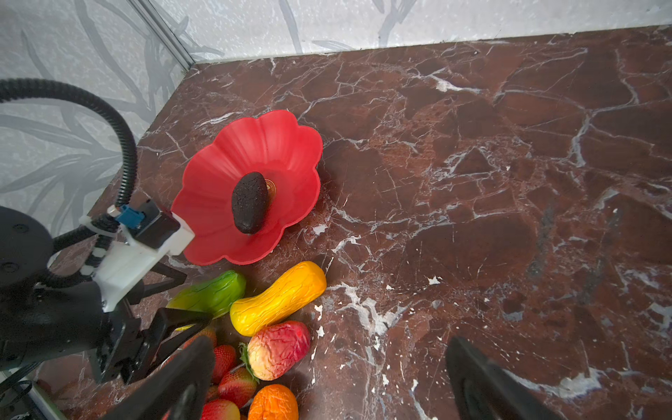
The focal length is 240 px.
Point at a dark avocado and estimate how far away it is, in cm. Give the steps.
Pixel: (250, 203)
Edges: (239, 230), (262, 174)
Apparent size = √((262 - 239)² + (230 - 174)²) = 61 px
True size ≈ 8.5 cm
Distance = focal length × true size / apparent size = 240 × 8.5 / 61 = 33.4 cm
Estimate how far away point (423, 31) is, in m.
0.45
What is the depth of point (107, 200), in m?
0.52
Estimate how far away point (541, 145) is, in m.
0.30
